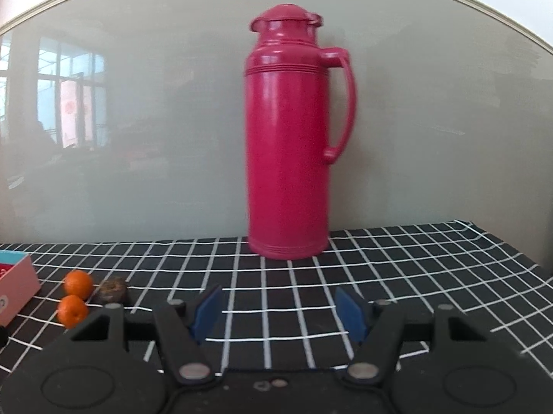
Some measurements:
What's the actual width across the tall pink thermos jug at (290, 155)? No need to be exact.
roughly 153 millimeters
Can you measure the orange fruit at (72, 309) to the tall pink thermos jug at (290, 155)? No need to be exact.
It's about 341 millimeters.
